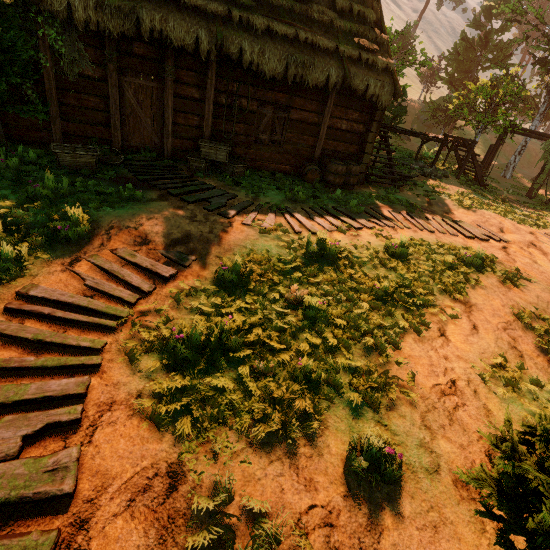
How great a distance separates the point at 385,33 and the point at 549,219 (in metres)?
11.3

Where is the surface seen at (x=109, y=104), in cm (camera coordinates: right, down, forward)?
(-455, -470, 917)

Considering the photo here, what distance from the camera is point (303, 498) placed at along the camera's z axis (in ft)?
10.1

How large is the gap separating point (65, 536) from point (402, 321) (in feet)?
16.3

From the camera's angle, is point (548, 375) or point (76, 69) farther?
point (76, 69)

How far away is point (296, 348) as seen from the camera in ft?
15.4

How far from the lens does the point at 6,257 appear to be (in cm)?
499

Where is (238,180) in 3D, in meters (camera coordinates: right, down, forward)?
(-1.09, -2.87, 9.89)

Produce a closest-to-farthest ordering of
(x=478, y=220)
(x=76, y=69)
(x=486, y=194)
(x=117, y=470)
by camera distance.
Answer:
(x=117, y=470) → (x=76, y=69) → (x=478, y=220) → (x=486, y=194)

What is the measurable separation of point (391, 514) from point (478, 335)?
3.68m

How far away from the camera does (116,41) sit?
8.58 metres

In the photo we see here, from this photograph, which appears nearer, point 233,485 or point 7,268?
point 233,485

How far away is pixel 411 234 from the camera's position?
890cm

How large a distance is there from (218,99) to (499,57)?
112 ft

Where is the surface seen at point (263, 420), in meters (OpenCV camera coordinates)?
(-0.13, 1.70, 3.71)

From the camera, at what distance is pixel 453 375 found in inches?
182

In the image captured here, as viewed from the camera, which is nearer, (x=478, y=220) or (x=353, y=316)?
(x=353, y=316)

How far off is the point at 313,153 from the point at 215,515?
11321 mm

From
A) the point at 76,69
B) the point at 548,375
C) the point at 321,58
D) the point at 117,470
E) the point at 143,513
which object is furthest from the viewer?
the point at 321,58

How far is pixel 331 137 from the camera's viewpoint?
11.7 m

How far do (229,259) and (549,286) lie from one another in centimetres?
784

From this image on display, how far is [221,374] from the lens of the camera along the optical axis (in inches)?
162

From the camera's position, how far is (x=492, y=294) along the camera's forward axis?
6598mm
